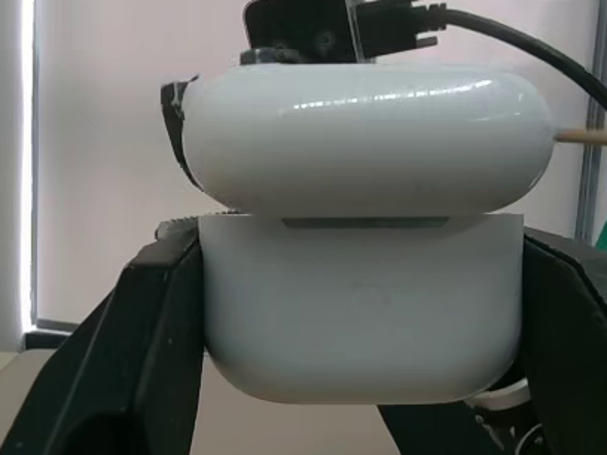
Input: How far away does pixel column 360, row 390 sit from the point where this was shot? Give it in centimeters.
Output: 8.8
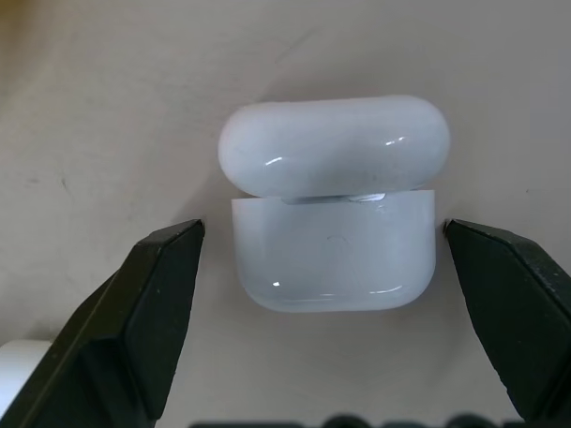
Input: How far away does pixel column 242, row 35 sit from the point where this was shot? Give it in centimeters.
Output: 9.4
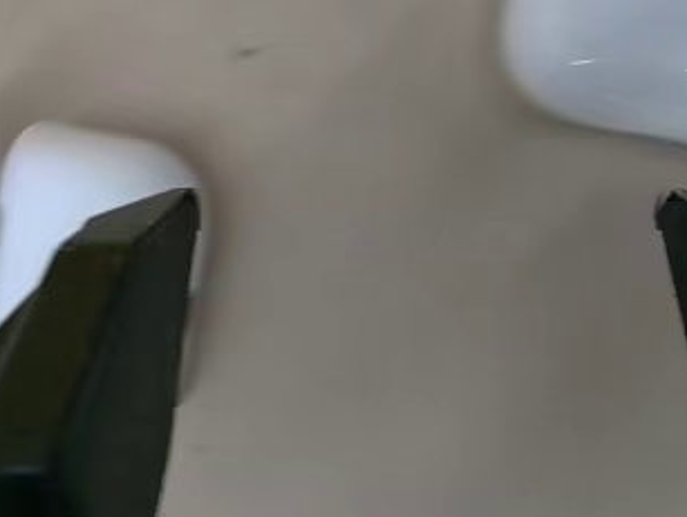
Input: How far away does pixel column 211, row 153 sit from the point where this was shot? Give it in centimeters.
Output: 13.2
